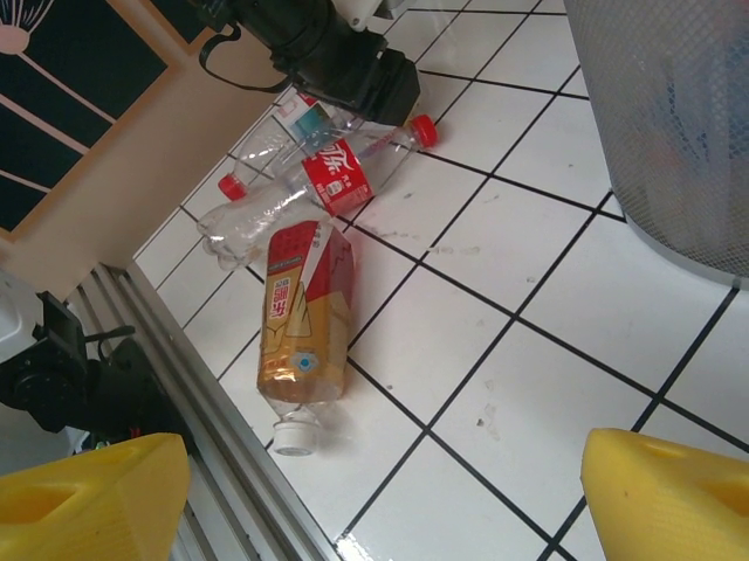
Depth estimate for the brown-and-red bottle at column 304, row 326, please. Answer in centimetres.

approximately 33.3 cm

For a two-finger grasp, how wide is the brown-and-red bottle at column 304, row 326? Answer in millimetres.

approximately 67 mm

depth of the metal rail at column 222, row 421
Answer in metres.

approximately 0.409 m

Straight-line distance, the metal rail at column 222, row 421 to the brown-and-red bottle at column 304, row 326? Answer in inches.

approximately 5.7 in

